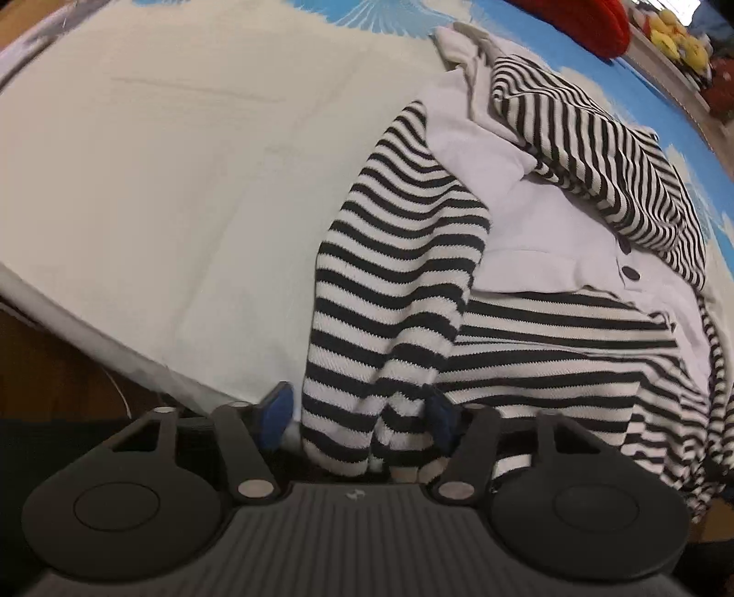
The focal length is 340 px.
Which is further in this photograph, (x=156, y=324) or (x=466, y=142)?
(x=466, y=142)

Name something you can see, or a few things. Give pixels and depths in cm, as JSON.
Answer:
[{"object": "bed", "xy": [160, 183], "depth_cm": 18.5}]

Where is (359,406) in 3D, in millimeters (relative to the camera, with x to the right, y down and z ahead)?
(-1, 45, 152)

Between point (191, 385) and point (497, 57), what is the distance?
0.417 meters

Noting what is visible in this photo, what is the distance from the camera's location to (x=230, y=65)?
235mm

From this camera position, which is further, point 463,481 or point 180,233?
point 180,233

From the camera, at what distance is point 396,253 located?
0.614 ft

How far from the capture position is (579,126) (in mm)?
234

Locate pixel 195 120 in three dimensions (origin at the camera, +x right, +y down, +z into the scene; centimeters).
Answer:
(-12.6, -14.4, 20.8)

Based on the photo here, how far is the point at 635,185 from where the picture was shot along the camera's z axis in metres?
0.240

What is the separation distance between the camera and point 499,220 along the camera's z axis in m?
0.222

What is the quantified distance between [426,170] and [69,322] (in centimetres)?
25.3

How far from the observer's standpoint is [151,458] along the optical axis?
61mm

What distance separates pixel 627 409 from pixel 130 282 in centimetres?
29.8

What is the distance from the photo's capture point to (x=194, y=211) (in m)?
0.182

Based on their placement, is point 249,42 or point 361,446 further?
point 249,42

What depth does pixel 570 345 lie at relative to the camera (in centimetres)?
18.9

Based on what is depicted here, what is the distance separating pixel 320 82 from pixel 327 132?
70mm
